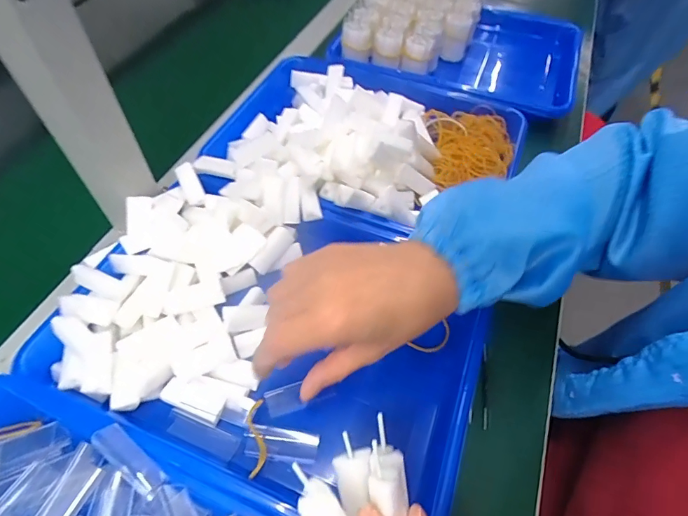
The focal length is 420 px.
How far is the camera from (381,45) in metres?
0.56

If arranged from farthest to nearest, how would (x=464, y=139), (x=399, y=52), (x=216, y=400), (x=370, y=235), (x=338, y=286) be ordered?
(x=399, y=52), (x=464, y=139), (x=370, y=235), (x=216, y=400), (x=338, y=286)

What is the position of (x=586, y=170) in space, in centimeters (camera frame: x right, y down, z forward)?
(17.6, -6.4, 30.2)

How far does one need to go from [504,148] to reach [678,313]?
270 mm

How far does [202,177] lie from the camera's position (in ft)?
1.42

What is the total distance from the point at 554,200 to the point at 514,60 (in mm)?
535

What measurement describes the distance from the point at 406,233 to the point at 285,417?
0.20 m

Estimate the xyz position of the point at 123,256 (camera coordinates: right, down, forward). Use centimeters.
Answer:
(-19.1, -0.2, 36.2)

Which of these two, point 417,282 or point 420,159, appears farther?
point 420,159

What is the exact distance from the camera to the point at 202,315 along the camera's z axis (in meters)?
0.35

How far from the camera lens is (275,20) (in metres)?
1.29

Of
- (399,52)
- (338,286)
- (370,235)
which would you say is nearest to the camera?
(338,286)

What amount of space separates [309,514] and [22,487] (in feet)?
0.67

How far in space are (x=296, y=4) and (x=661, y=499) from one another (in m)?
1.41

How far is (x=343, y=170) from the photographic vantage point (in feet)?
1.33

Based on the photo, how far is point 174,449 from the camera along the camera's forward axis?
284 millimetres

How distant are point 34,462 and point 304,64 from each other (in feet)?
1.69

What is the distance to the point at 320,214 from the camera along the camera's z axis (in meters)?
0.40

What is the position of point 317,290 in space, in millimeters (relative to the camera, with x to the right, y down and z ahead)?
(-16, 20, 259)

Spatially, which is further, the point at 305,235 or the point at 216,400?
the point at 305,235

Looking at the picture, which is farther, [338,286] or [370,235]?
[370,235]

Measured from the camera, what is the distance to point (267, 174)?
41.1cm

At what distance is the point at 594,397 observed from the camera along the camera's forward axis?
10.91 inches
